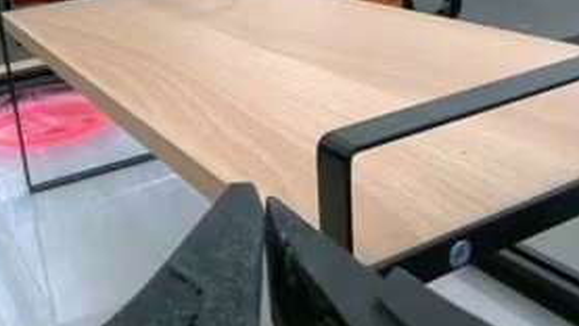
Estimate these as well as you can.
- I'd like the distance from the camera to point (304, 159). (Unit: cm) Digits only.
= 21.9
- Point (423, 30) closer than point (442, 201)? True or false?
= False.
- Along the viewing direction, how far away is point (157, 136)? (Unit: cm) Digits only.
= 24.3
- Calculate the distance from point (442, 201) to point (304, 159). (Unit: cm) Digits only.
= 4.8
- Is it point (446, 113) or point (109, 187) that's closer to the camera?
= point (446, 113)
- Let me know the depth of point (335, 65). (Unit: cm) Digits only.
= 30.7
